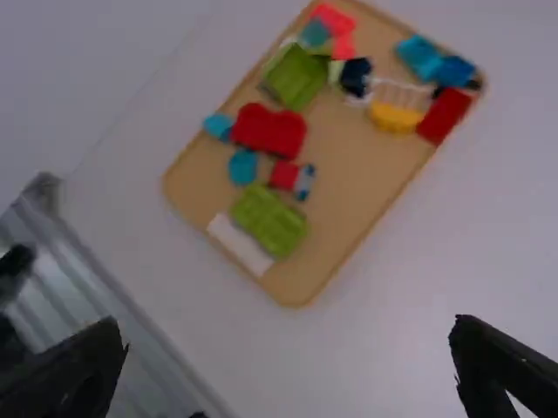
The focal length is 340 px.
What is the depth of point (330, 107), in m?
0.450
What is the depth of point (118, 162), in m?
0.503
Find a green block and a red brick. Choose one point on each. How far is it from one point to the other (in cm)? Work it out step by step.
Green block: at (268, 219), depth ~ 41.4 cm
Red brick: at (444, 114), depth ~ 40.0 cm
Gap across the image ~ 24.2 cm
Depth gap = 41.4 - 40.0 = 1.4 cm
Straight-line distance = sqrt(gap across the image**2 + depth gap**2) = sqrt(24.2**2 + 1.4**2) = 24.2 cm
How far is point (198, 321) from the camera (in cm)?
43.3
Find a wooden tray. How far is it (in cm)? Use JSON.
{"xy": [350, 192], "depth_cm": 42.4}
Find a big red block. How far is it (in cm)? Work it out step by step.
Position in the image: (268, 131)
Edges: (237, 120), (303, 139)
Size in the image = sqrt((303 - 237)**2 + (139 - 120)**2) = 69 px
Real size ~ 9.1 cm
Distance from the camera = focal length * real size / size in the image = 340 * 9.1 / 69 = 44.8 cm
